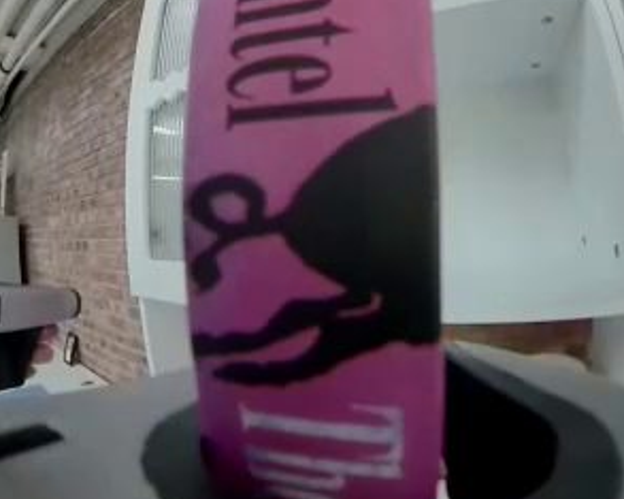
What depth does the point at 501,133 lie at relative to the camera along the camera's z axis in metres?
0.43

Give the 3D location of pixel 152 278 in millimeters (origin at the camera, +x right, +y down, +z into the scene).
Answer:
(-253, 50, 516)

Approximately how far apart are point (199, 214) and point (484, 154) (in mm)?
504

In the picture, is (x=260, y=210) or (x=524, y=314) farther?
(x=524, y=314)

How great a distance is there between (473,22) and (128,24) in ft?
4.82

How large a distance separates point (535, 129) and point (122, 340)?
1479 mm

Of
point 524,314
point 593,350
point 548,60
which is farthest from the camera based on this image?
point 593,350

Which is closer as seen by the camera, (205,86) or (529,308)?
(205,86)

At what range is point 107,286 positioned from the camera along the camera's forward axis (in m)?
1.26

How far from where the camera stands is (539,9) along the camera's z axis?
8.74 inches

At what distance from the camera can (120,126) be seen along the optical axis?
3.744 ft

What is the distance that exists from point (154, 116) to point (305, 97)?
0.54 m

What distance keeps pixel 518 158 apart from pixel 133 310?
1.27 m

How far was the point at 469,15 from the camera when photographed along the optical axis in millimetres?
256

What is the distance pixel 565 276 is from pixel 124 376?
4.969ft

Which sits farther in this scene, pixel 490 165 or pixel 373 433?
pixel 490 165

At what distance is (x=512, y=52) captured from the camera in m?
0.32

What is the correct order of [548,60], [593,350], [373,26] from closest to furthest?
1. [373,26]
2. [548,60]
3. [593,350]

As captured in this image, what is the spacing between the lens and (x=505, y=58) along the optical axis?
0.34 meters

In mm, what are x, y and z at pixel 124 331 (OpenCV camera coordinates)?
(-717, 323, 1218)

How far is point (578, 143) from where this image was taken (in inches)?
12.02

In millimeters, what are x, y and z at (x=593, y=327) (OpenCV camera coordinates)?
(424, 144, 383)

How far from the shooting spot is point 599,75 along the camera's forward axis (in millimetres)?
200
